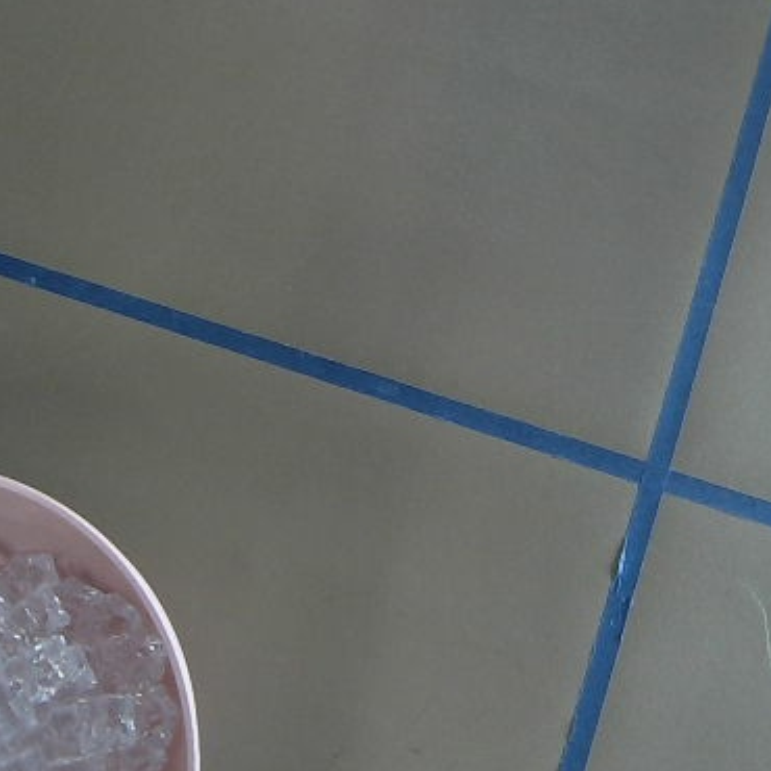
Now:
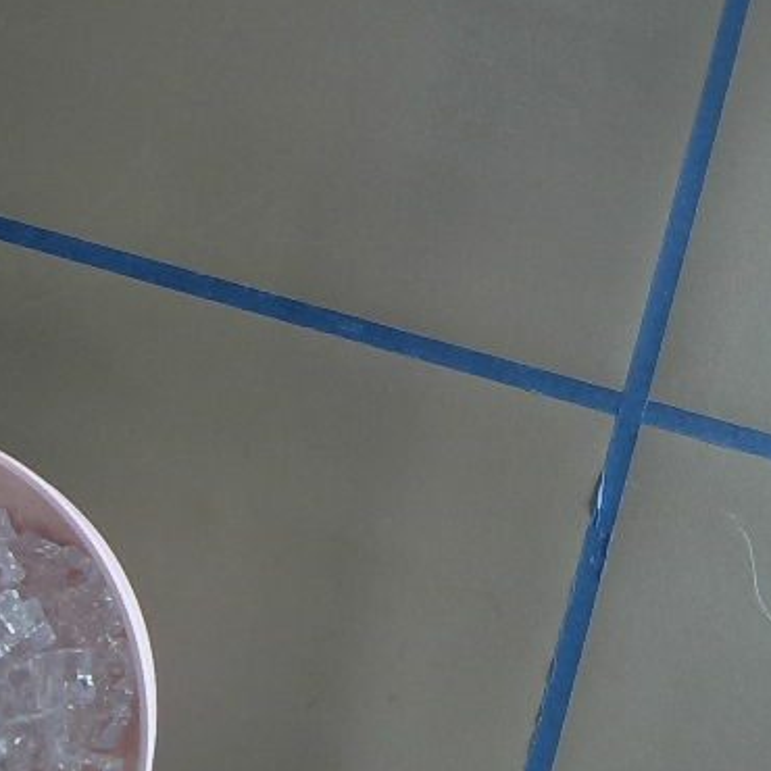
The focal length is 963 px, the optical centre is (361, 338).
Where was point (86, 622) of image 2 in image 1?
[128, 668]
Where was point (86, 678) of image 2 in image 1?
[128, 723]
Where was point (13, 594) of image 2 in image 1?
[60, 640]
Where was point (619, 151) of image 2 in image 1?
[648, 230]
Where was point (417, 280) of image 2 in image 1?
[452, 346]
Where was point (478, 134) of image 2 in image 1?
[513, 209]
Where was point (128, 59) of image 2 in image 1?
[181, 124]
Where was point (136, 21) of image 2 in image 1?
[191, 89]
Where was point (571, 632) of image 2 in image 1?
[591, 693]
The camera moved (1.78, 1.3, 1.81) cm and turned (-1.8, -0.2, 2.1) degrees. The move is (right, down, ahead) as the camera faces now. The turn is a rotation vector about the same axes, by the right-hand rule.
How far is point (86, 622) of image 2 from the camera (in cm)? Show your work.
In image 1: (128, 668)
Lens distortion: small
With the camera's turn undone = (128, 668) rotated by (1.8, 0.2, -2.1) degrees = (145, 642)
Parallax in x = 145 - 86 = 59 px
Pixels from centre = 145 - 361 = -216 px
Depth = (focal length * move right - pixels from centre * move ahead) / parallax = (963 * 1.78 - (-216) * 1.81) / 59 = (1714.14 - (-390.96)) / 59 = 2105.1 / 59 = 35.7 cm
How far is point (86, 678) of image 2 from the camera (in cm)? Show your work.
In image 1: (128, 723)
Lens distortion: small
With the camera's turn undone = (128, 723) rotated by (1.8, 0.2, -2.1) degrees = (148, 696)
Parallax in x = 148 - 86 = 62 px
Pixels from centre = 148 - 361 = -213 px
Depth = (focal length * move right - pixels from centre * move ahead) / parallax = (963 * 1.78 - (-213) * 1.81) / 62 = (1714.14 - (-385.53)) / 62 = 2099.67 / 62 = 33.9 cm
